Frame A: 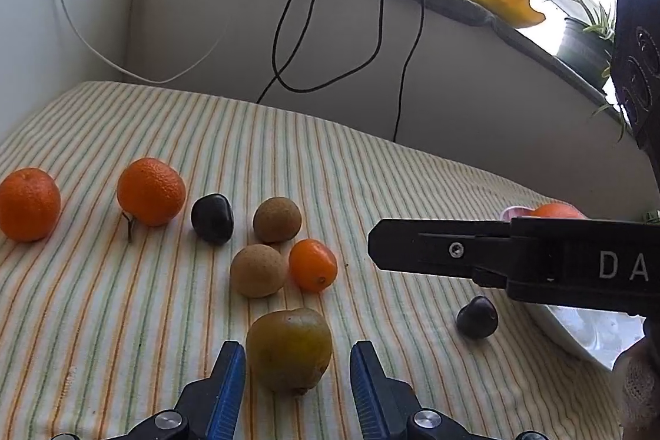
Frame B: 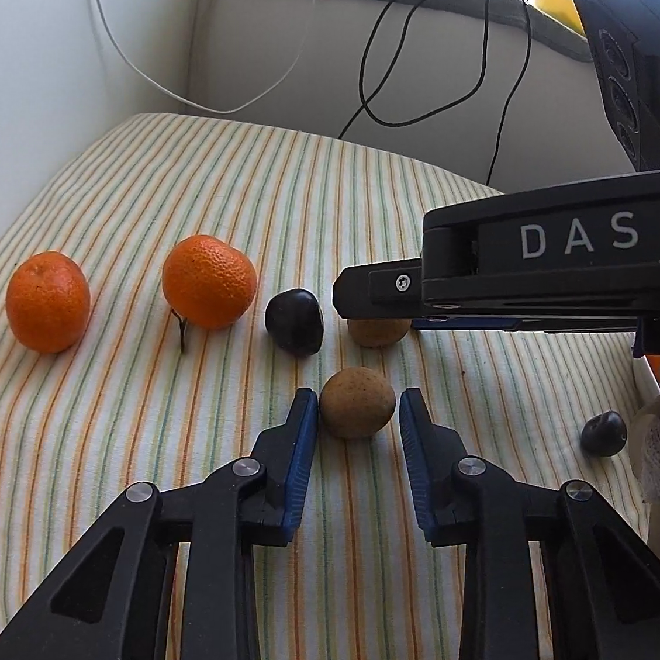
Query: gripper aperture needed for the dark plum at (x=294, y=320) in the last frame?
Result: Somewhere near 21 millimeters.
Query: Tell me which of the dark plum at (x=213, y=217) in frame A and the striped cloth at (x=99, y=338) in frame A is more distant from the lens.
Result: The dark plum is further.
